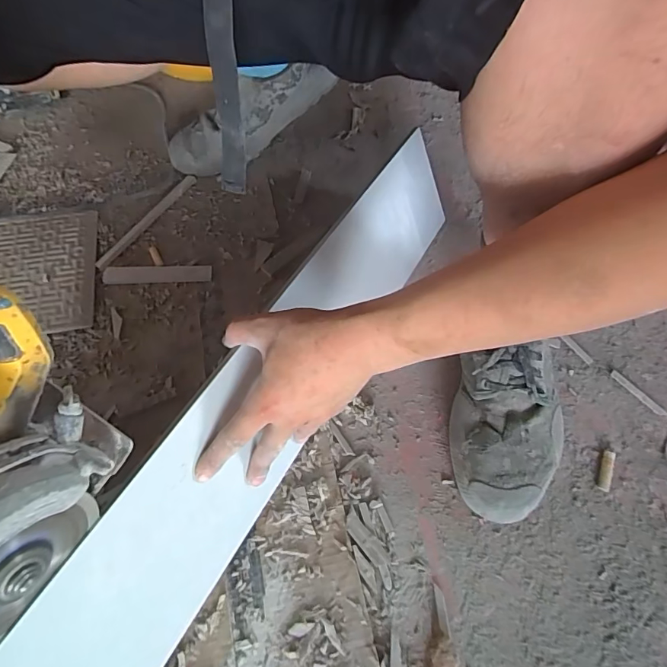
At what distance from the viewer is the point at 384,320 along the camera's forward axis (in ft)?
0.90

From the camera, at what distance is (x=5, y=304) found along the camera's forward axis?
0.24m

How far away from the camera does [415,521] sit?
0.41 metres

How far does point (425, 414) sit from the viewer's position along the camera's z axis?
456 millimetres

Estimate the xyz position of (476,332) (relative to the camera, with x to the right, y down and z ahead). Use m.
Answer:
(0.081, -0.001, 0.251)

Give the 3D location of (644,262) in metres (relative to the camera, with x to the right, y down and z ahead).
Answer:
(0.137, -0.031, 0.196)

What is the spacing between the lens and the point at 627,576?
1.268 ft

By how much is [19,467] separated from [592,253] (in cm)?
30.3

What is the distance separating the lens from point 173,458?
0.32 m

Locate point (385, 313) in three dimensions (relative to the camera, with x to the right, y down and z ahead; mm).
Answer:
(32, -12, 275)

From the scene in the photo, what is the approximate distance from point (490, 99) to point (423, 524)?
0.35 meters

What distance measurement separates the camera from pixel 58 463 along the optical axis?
248 mm

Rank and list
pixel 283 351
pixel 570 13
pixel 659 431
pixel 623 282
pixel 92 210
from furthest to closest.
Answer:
1. pixel 92 210
2. pixel 659 431
3. pixel 283 351
4. pixel 623 282
5. pixel 570 13

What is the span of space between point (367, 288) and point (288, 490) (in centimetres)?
21.5

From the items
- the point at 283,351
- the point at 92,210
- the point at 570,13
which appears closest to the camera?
the point at 570,13

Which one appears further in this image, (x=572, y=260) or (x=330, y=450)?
(x=330, y=450)

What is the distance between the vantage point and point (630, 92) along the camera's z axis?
0.605 feet

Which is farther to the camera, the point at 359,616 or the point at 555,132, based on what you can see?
the point at 359,616

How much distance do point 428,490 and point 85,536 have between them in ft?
0.93

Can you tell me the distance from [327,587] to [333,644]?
4.1cm

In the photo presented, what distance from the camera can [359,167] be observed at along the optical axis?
2.090 feet

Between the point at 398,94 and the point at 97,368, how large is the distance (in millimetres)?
616

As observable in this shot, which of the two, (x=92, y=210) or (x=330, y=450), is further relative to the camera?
(x=92, y=210)
